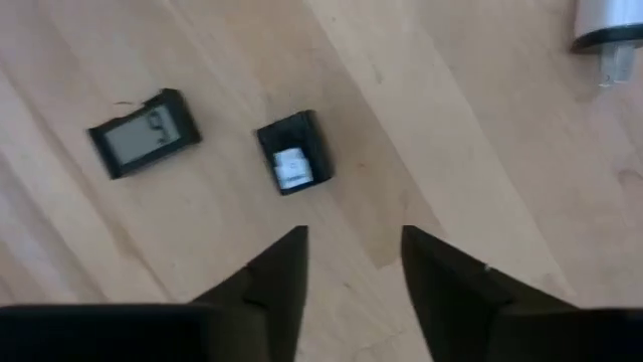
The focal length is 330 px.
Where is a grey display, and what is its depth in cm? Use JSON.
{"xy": [141, 136], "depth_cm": 19.9}
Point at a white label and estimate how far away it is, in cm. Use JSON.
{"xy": [291, 156], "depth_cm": 16.7}
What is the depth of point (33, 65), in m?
0.21
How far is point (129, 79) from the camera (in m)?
0.21
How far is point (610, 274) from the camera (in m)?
0.19
